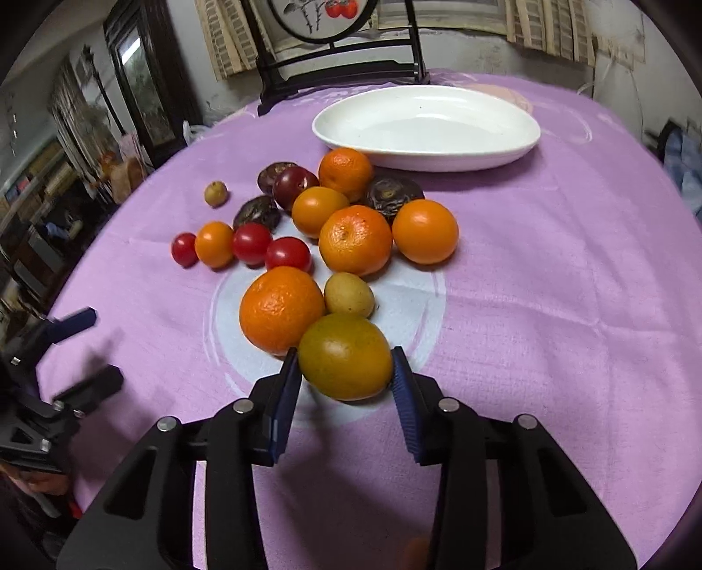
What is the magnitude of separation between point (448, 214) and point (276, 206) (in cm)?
13.7

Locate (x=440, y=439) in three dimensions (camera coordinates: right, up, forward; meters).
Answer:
(0.027, -0.045, 0.067)

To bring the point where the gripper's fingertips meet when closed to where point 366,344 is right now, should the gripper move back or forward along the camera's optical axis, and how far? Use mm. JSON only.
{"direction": "back", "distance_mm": 22}

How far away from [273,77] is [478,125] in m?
0.493

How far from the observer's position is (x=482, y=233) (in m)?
0.164

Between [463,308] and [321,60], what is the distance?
1.267 metres

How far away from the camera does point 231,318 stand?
0.165 metres

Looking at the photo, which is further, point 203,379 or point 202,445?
point 203,379

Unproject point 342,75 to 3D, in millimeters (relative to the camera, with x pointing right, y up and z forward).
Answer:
(-11, 439, 435)

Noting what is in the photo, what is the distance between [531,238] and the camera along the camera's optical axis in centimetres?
15.2

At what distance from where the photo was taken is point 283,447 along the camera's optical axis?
2.94 inches

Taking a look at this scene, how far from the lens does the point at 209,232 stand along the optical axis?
18.2 centimetres

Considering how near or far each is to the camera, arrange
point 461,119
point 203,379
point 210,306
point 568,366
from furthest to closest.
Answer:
point 461,119 → point 210,306 → point 203,379 → point 568,366

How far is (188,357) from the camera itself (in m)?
0.153

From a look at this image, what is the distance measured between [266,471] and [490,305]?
0.144 metres

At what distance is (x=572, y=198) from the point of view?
163 mm

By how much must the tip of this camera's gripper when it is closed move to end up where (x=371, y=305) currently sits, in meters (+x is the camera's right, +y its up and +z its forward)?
(0.011, 0.026, 0.011)

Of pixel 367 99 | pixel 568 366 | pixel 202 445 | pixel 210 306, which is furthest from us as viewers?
pixel 367 99

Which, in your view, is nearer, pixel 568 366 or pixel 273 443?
pixel 273 443

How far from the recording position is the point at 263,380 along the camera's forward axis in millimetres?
95

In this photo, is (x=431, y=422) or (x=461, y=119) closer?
(x=431, y=422)

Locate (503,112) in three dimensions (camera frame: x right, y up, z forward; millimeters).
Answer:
(198, 220, 247)

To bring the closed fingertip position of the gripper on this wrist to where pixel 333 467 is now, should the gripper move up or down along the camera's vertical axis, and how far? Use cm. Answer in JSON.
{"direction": "down", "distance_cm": 4.5}

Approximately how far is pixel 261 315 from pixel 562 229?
20.8 centimetres

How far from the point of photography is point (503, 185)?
7.53 inches

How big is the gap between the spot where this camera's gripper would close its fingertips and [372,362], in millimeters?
26

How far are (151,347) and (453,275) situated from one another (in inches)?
8.75
